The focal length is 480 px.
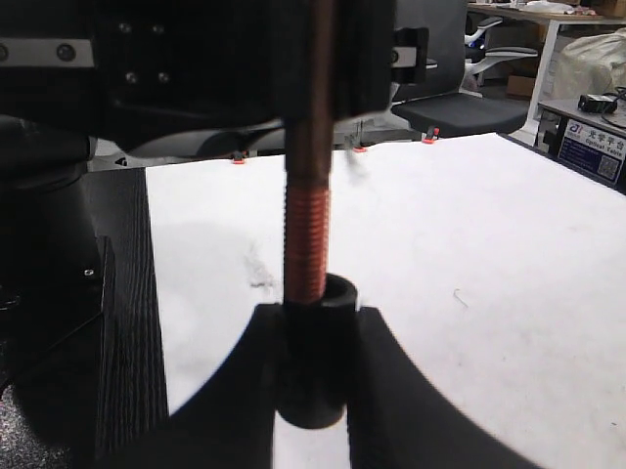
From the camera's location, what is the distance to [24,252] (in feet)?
1.26

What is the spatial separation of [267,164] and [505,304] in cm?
39.3

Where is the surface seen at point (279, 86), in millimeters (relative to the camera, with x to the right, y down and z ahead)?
(-6, -19, 71)

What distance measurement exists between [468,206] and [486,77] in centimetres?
387.8

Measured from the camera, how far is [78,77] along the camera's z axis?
0.12 m

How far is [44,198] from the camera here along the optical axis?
374mm

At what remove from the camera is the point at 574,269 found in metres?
0.47

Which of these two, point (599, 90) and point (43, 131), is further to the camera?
point (599, 90)

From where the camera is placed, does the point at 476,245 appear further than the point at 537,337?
Yes

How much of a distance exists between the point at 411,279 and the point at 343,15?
389 mm

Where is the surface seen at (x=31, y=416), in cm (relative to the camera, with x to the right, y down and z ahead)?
(-17.7, 12.6, 29.7)

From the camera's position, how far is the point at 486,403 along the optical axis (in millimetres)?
320

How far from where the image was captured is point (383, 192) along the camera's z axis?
61.8cm

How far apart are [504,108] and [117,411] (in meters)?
2.16

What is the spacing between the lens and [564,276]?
0.46m

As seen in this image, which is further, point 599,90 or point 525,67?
point 525,67

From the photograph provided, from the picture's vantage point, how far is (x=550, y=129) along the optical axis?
830mm

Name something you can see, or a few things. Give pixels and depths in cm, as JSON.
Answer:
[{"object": "black sleeve", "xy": [318, 366], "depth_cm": 10.8}]
